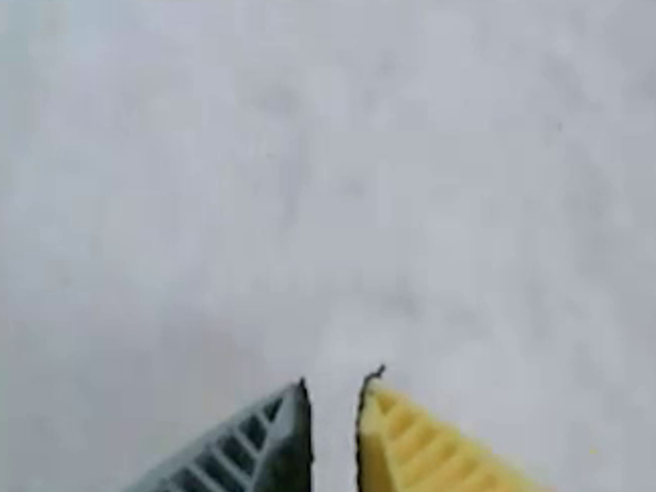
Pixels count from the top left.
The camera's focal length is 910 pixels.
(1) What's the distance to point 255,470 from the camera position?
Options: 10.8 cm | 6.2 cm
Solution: 10.8 cm
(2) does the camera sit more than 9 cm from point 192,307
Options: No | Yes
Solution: Yes
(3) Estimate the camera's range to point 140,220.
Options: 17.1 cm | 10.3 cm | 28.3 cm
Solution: 17.1 cm
